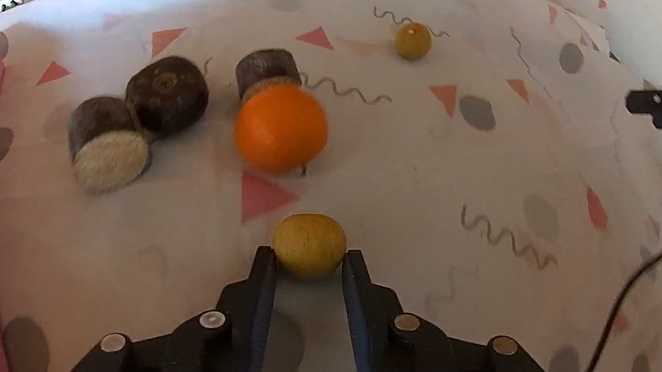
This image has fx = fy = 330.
Weighing the small yellow-green fruit against the cloth for camera distance, the nearer is the small yellow-green fruit.
